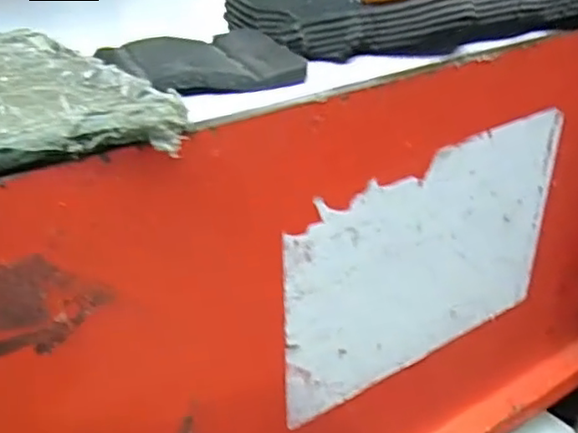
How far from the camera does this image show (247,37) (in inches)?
16.35

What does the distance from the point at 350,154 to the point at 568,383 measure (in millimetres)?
398

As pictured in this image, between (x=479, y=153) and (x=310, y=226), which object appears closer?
(x=310, y=226)

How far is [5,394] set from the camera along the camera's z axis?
11.33 inches

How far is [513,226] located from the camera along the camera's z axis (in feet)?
1.63

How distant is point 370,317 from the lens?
43.2 centimetres

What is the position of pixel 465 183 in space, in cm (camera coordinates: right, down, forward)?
(11.8, -2.2, 43.6)

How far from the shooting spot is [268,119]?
315mm

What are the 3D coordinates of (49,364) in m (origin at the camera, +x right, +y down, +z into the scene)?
(-0.112, 0.069, 0.292)

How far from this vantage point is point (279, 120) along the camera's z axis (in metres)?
0.32

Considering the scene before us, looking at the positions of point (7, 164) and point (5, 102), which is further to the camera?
point (5, 102)

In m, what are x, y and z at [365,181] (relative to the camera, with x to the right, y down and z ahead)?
(0.044, -0.020, 0.373)

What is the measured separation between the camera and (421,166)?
0.40 metres

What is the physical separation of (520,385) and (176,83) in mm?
424

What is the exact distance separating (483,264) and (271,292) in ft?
0.67

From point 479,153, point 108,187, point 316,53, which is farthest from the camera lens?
point 479,153

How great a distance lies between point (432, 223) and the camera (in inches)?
16.98

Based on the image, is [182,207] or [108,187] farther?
[182,207]

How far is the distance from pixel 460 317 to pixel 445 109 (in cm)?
18.4

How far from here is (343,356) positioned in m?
0.43

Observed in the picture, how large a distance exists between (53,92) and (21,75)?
0.04 meters

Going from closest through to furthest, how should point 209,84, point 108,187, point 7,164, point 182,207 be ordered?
point 7,164 → point 108,187 → point 182,207 → point 209,84

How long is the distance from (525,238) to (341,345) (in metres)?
0.19
